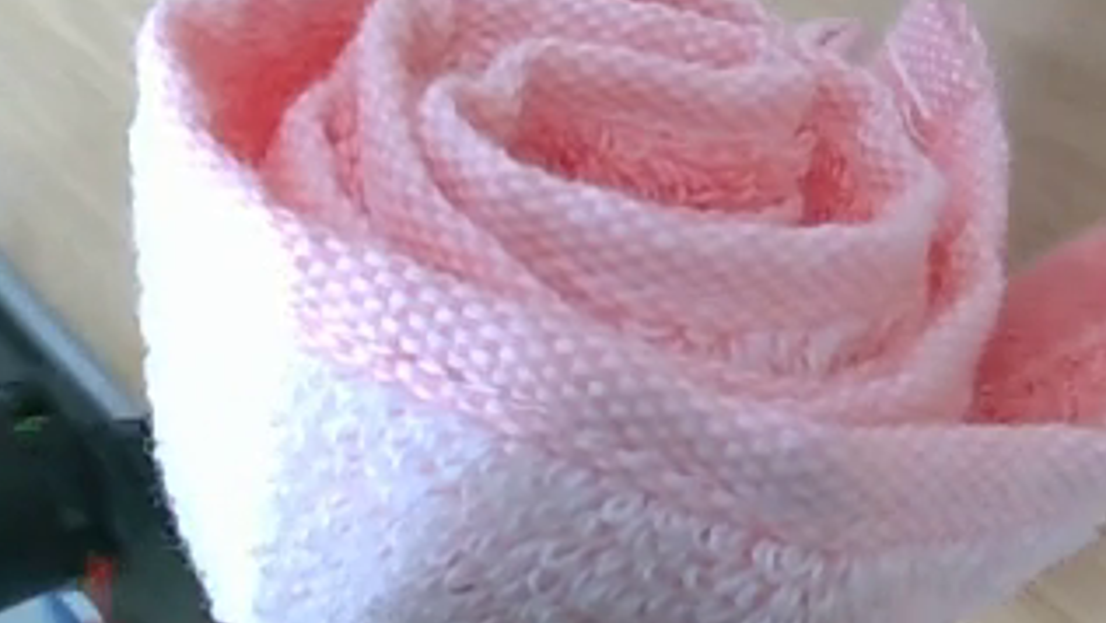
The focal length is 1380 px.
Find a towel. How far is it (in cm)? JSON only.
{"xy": [610, 397], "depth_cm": 7.4}
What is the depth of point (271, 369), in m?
0.081
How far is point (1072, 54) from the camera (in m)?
0.154
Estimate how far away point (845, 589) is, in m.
0.080
